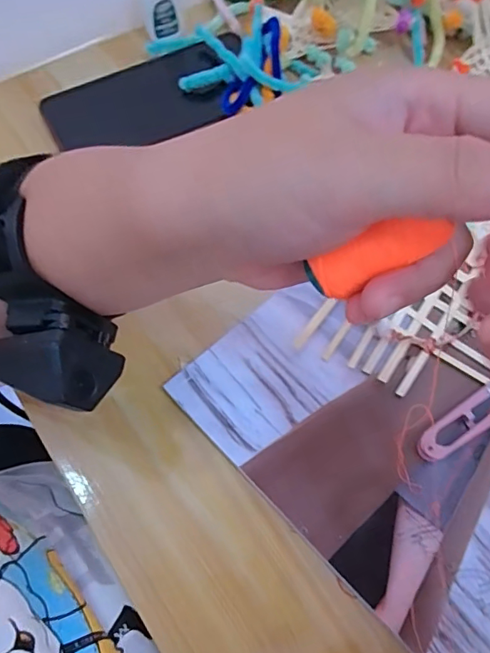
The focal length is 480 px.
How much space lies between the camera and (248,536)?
0.264 meters

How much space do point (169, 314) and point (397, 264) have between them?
192 mm

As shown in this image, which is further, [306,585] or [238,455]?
[238,455]

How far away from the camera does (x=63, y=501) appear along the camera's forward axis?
0.307 metres

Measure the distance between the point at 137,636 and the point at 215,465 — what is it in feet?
0.338

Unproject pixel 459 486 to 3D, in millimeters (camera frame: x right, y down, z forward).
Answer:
(128, 96, 265)

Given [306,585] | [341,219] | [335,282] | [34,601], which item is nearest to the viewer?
[341,219]

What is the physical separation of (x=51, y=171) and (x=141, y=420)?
15.0cm

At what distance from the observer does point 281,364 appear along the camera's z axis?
0.303m

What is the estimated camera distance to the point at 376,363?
301 mm

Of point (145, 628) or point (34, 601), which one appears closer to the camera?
point (34, 601)

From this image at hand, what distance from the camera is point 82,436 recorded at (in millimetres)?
305

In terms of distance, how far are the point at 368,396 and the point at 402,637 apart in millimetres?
138

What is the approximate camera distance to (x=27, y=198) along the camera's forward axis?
0.210m

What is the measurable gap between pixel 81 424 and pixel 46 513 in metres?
0.056

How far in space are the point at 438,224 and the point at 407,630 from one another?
208 mm

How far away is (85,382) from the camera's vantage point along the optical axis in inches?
8.35

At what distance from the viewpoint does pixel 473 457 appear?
271 mm

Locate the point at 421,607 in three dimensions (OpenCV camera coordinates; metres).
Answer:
(0.096, 0.153, 0.233)

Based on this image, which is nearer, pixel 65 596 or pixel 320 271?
pixel 320 271

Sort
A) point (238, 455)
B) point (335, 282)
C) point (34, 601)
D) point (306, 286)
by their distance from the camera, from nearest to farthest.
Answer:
point (335, 282)
point (34, 601)
point (238, 455)
point (306, 286)

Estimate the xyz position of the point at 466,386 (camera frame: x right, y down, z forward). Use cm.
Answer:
(14.2, 3.8, 29.1)

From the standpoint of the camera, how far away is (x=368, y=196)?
135mm
